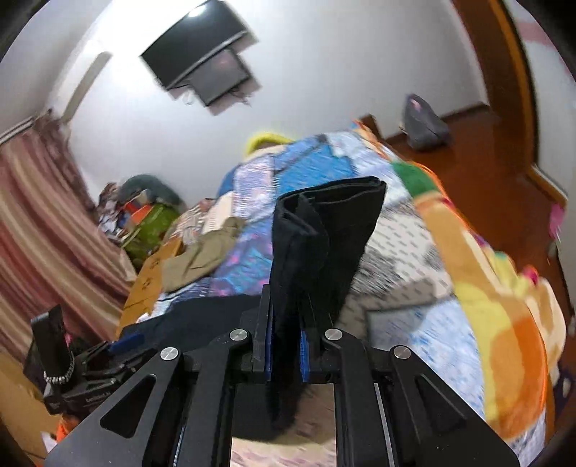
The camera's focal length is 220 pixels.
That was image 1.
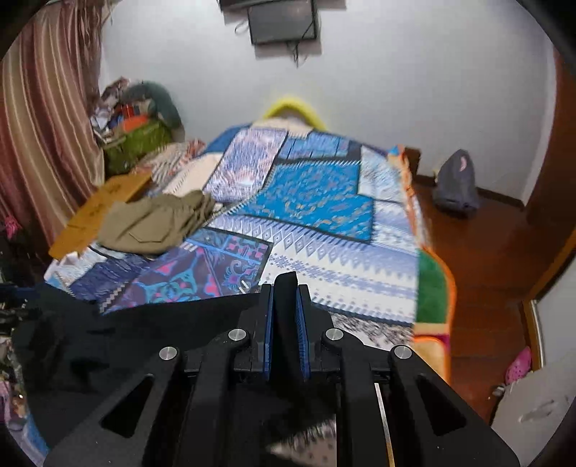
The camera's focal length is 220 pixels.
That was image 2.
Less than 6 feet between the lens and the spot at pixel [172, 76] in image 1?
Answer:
Yes.
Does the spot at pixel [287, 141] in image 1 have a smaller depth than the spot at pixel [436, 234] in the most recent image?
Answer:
No.
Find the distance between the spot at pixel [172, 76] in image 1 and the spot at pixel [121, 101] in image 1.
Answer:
Approximately 1.9 feet.
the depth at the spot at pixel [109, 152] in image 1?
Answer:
Approximately 5.0 feet.
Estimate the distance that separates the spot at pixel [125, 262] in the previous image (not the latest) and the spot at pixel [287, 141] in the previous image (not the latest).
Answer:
Approximately 5.6 feet.
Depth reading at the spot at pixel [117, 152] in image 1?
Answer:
Approximately 5.1 feet.
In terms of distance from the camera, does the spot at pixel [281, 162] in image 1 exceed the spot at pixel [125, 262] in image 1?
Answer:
No.
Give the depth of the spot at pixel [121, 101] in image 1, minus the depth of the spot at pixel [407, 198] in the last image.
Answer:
2.7 feet.
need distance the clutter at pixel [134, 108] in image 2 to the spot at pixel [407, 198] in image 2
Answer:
Approximately 6.3 feet.
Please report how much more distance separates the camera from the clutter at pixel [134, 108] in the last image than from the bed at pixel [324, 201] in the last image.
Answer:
Approximately 2.7 feet.
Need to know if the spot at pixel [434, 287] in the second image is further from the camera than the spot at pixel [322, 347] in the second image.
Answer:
Yes.
